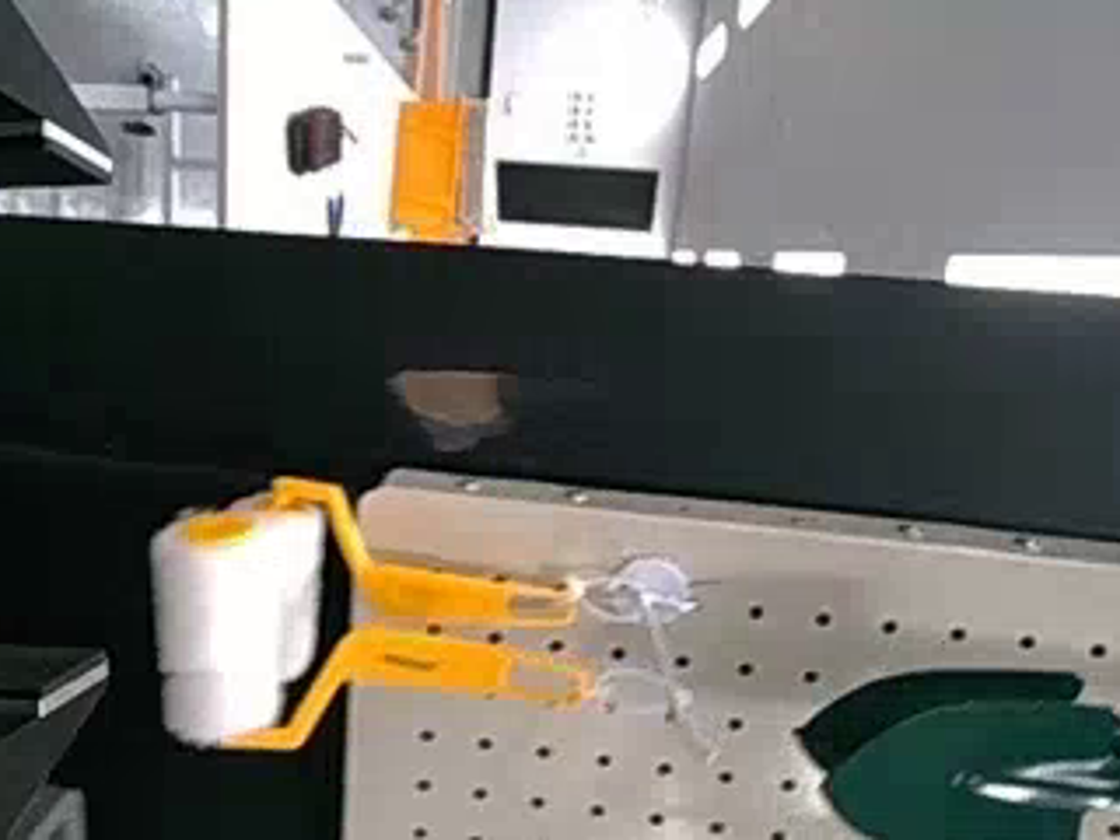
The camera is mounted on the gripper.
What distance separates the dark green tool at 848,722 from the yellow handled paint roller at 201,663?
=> 224 mm
